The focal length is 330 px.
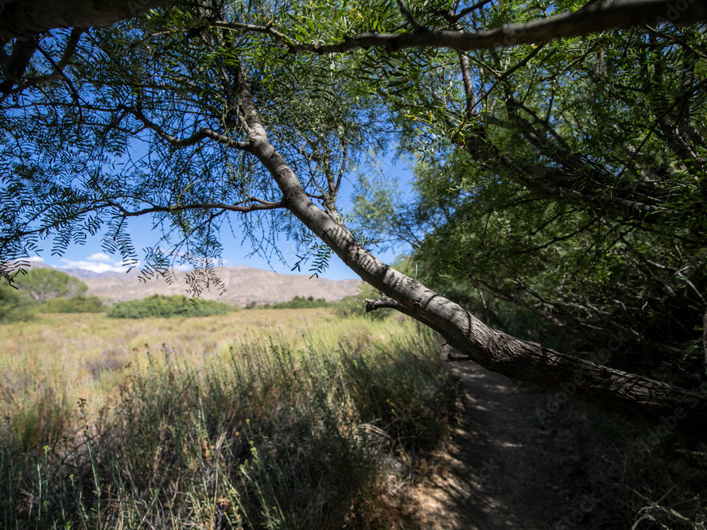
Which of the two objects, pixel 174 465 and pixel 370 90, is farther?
pixel 174 465

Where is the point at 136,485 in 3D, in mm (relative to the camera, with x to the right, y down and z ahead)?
(-1591, 1622, 2443)

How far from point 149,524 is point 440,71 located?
137 inches

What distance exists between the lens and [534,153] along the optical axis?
174cm

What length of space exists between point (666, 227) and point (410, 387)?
3.25 metres

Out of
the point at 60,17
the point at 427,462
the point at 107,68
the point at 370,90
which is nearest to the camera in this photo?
the point at 60,17

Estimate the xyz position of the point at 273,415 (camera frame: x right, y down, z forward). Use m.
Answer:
(-0.75, 1.42, 3.14)

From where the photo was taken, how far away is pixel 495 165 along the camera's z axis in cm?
142

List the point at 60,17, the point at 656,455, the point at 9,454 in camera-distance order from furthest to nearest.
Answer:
the point at 656,455 > the point at 9,454 > the point at 60,17

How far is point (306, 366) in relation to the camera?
342 centimetres

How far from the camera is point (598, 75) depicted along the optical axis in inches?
55.5

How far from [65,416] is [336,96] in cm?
414

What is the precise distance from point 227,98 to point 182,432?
229 cm

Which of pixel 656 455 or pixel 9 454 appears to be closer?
pixel 9 454

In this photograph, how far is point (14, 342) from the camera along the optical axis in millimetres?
9149

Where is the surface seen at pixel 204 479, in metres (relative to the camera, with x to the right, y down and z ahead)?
(-1.01, 1.46, 2.25)

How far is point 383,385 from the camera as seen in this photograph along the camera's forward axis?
12.9 feet

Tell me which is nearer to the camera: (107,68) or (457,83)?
(107,68)

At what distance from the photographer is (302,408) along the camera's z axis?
10.8 feet

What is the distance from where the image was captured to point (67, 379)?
4291mm

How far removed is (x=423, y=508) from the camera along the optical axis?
9.52ft

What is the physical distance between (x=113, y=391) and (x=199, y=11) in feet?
15.4

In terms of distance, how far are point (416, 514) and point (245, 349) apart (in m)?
2.49
